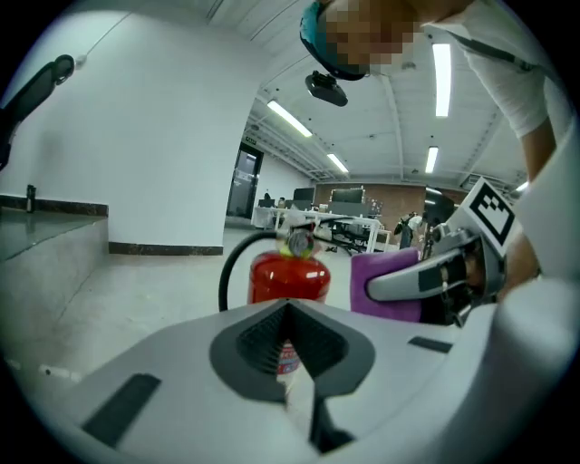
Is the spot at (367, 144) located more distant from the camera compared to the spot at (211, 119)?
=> Yes
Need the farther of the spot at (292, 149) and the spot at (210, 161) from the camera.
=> The spot at (292, 149) lies farther out.
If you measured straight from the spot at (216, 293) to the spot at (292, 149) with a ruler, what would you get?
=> I'd say 4.25 m.
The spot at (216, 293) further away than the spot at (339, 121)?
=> No
